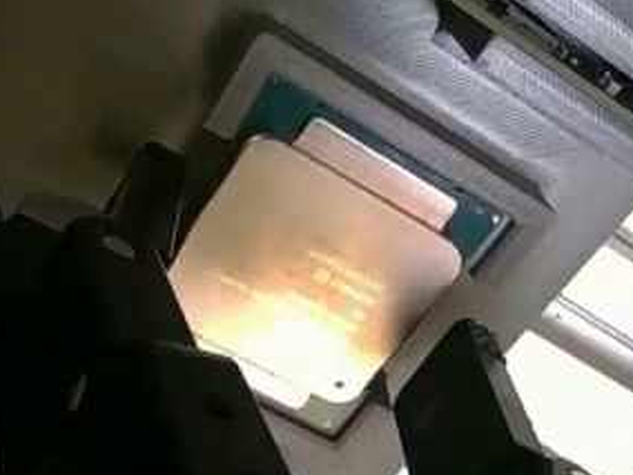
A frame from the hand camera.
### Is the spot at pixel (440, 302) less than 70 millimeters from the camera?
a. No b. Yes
a

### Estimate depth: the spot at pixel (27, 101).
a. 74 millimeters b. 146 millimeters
b

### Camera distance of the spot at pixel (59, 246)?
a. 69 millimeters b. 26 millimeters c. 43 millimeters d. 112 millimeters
d

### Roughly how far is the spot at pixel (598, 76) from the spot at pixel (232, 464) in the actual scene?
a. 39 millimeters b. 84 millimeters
b

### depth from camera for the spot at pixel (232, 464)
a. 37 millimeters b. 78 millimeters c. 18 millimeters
b

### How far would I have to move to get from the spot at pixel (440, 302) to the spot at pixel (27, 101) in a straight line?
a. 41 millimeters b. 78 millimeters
b

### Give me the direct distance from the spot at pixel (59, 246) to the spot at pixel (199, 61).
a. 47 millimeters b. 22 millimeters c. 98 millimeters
a

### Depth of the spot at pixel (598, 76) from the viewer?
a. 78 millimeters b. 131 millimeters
b

